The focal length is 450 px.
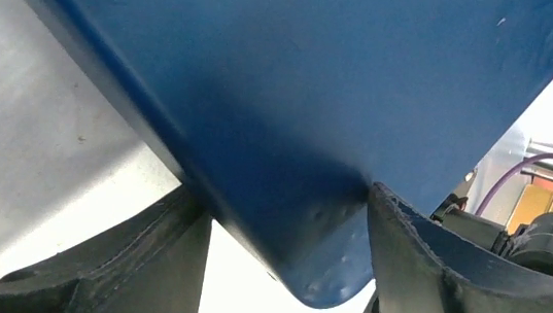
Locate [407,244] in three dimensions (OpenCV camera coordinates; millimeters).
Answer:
(26, 18, 89)

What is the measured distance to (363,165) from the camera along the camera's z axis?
14.3cm

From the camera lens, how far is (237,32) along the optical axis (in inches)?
4.11

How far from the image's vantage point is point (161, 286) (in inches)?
3.80

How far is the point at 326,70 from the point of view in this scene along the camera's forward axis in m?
0.12

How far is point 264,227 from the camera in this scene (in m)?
0.13

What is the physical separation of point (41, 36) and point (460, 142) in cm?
15.2

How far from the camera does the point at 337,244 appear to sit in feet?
0.49

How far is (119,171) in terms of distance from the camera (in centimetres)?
16.5

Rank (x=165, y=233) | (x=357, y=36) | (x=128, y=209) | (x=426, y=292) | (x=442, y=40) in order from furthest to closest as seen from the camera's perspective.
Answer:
(x=128, y=209) → (x=442, y=40) → (x=357, y=36) → (x=165, y=233) → (x=426, y=292)

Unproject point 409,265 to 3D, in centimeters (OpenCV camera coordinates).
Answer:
(2.5, 2.1, 8.4)

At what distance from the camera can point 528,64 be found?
0.19 metres

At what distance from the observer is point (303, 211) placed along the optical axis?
13.5 cm

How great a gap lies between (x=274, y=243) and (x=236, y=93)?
1.88 inches

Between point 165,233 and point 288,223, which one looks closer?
point 165,233

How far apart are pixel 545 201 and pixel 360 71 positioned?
746 mm

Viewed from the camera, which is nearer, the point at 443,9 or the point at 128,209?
the point at 443,9

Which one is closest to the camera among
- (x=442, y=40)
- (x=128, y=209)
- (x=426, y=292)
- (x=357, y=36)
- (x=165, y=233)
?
(x=426, y=292)

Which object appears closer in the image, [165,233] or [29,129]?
[165,233]

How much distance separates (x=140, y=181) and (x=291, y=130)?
7.7 centimetres

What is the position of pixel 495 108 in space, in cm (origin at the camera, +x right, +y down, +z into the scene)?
(9.3, -2.0, 18.3)

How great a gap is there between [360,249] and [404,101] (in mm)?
55

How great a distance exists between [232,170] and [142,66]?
0.113 feet
